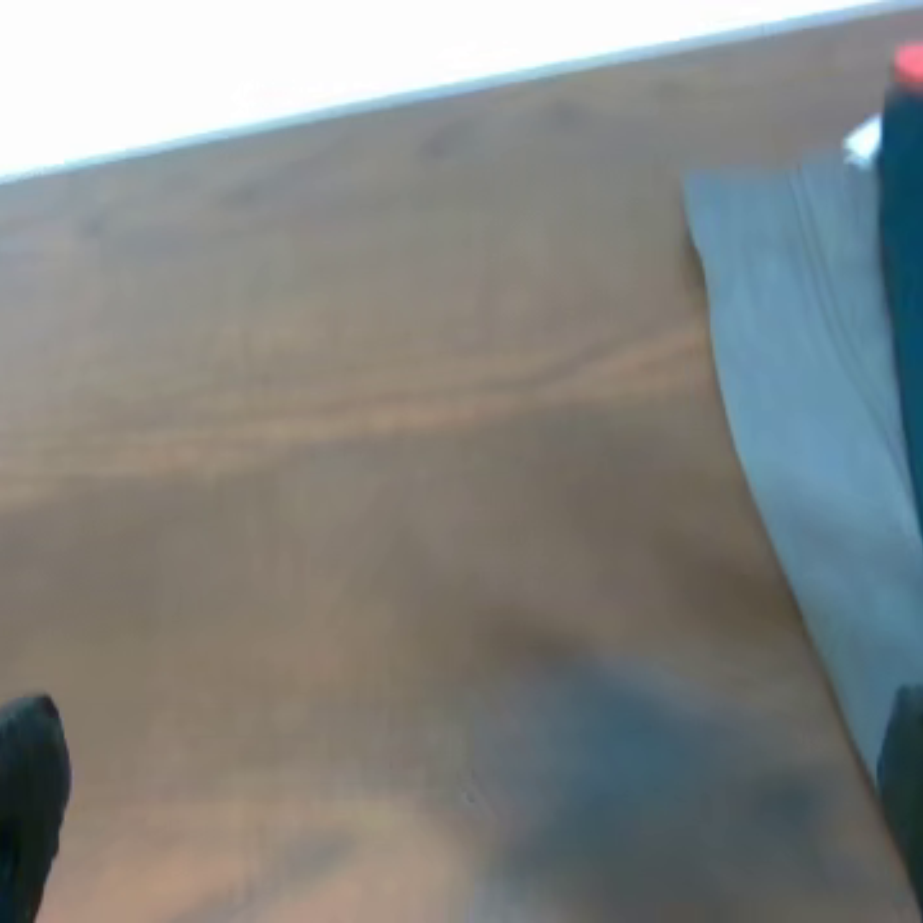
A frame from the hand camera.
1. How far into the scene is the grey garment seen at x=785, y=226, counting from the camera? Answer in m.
0.408
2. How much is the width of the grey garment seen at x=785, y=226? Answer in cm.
5.8
